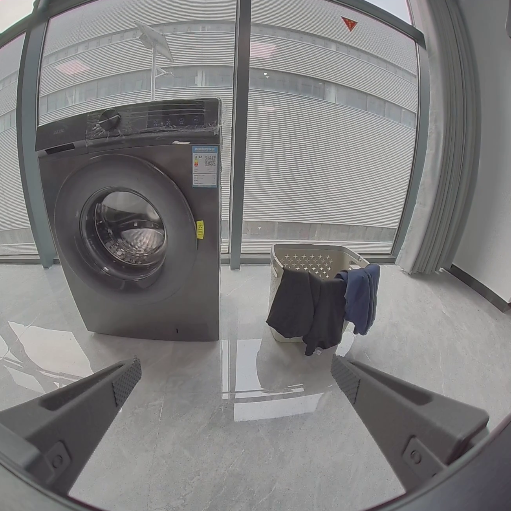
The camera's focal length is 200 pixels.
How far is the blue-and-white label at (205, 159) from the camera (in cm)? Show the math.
Actual size ≈ 11.0 cm
Opposite edges: (205, 145), (205, 187)
Size in the image = 187 - 145 = 42 px
Distance from the camera = focal length * actual size / size in the image = 200 * 11.0 / 42 = 52.4 cm
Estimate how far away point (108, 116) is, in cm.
41.9
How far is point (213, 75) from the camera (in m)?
0.950
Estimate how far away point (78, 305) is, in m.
0.702
